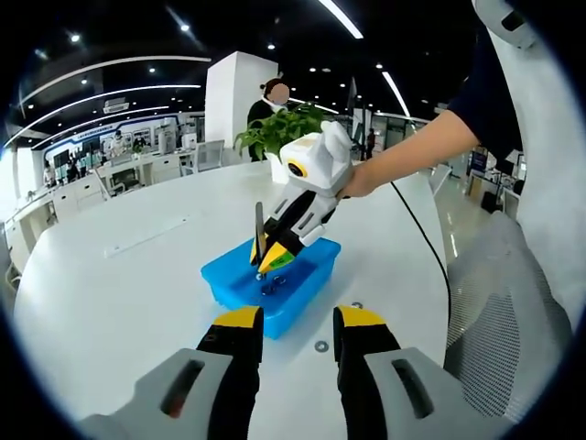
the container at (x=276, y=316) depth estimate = 16 cm
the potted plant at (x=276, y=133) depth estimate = 66 cm
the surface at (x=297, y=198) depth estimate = 26 cm
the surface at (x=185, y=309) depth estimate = 21 cm
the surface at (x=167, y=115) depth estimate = 426 cm
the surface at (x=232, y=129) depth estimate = 282 cm
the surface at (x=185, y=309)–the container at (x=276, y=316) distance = 14 cm
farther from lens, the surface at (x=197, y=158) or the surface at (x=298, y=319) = the surface at (x=197, y=158)
